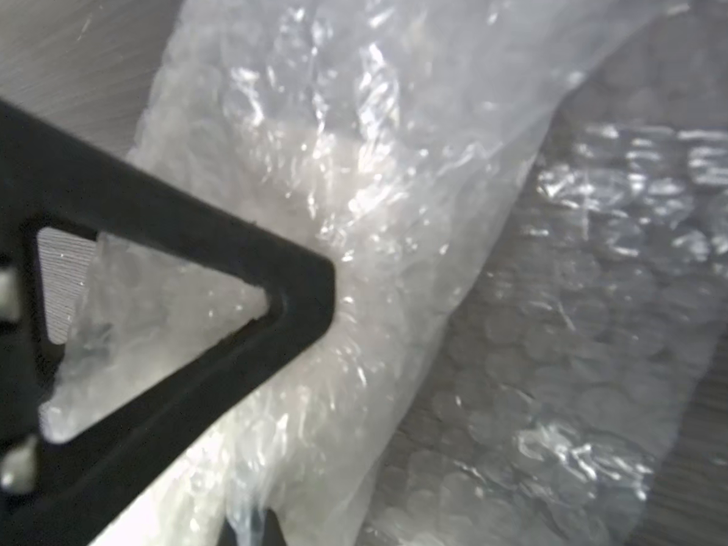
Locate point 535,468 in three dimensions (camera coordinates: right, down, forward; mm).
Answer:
(42, 47, 118)

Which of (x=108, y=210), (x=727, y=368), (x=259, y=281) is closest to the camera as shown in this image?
(x=108, y=210)

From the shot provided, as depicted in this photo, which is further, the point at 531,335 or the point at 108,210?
the point at 531,335

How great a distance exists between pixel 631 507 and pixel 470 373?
0.042 meters

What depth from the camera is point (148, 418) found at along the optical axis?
0.060 m

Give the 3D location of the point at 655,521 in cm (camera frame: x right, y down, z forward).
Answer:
(6.2, 5.2, 10.9)

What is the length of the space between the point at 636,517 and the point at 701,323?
0.043m

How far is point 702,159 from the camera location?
0.348 feet

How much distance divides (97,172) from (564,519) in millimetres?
128

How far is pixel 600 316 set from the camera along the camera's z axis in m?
0.113

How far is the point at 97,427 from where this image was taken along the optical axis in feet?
0.183

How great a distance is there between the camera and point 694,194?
0.350ft

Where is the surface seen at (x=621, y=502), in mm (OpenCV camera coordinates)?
(57, 50, 111)

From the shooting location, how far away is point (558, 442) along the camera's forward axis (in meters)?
0.116

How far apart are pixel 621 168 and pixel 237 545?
0.112 meters

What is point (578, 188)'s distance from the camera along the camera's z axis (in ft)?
0.371

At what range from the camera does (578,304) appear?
115mm

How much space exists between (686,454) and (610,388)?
17 millimetres

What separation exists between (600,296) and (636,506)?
0.147 ft

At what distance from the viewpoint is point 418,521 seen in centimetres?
12.9

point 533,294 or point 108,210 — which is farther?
point 533,294

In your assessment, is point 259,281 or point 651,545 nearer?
point 259,281

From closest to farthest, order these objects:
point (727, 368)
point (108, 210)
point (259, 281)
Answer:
point (108, 210), point (259, 281), point (727, 368)
